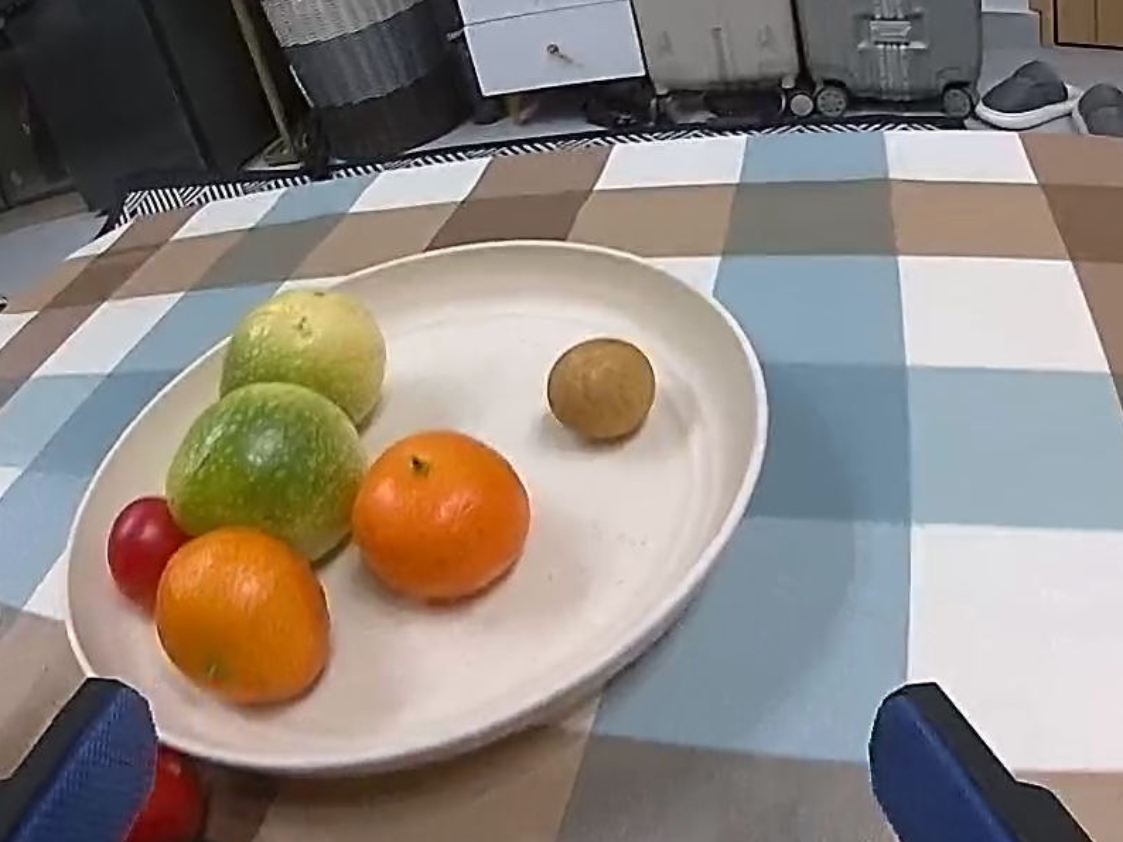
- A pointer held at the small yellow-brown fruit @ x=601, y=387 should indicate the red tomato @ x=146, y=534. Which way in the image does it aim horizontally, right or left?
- left
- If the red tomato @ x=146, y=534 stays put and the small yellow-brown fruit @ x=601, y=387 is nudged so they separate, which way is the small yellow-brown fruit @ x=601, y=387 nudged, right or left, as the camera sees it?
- right
